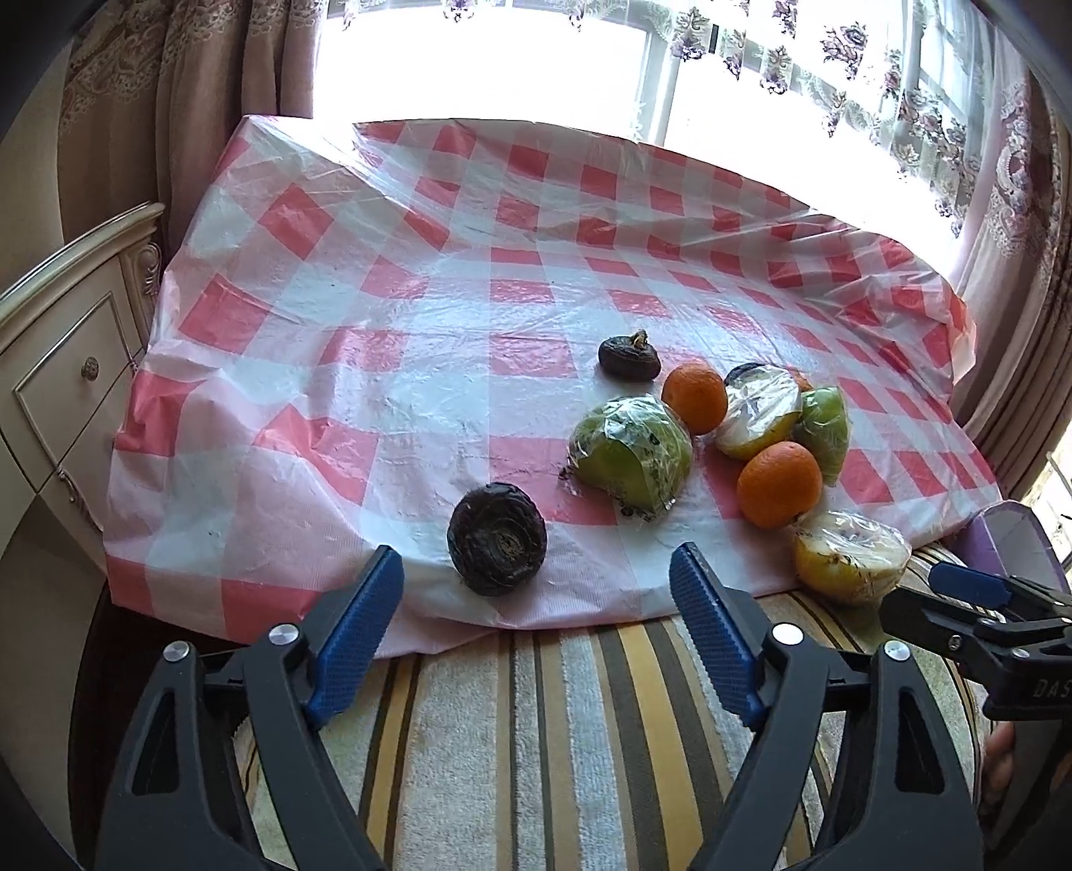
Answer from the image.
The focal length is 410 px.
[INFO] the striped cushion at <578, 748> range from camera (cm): 9.9
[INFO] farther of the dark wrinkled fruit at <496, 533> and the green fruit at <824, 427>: green fruit
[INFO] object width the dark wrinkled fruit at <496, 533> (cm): 3.6
